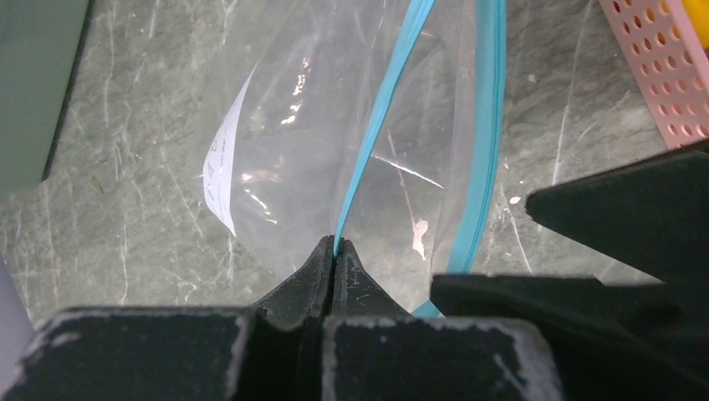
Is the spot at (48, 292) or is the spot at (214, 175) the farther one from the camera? the spot at (48, 292)
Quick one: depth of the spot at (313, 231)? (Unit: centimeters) ~34.0 cm
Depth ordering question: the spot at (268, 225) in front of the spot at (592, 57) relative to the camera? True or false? false
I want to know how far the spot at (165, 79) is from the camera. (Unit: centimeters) ~34.3 cm
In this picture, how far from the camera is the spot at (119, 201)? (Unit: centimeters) ~38.5 cm
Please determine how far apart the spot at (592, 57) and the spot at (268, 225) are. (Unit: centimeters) ~30.0 cm
